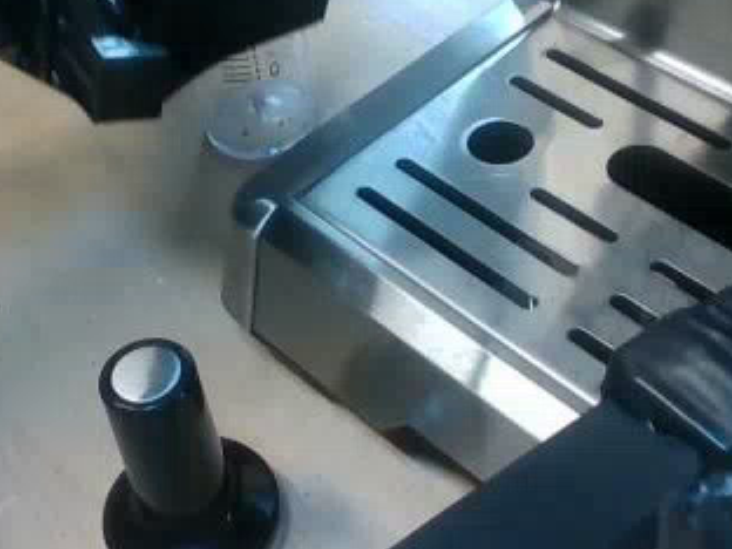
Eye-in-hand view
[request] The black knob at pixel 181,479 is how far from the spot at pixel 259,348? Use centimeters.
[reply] About 8.6 cm, straight-line.
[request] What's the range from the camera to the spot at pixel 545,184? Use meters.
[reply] Maybe 0.403 m.
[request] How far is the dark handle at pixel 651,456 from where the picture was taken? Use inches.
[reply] Estimated at 8.4 in.
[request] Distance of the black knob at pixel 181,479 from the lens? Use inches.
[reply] 14.4 in.
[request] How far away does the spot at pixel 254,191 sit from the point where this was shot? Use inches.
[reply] Maybe 16.4 in.
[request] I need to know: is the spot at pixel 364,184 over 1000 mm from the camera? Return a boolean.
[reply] false
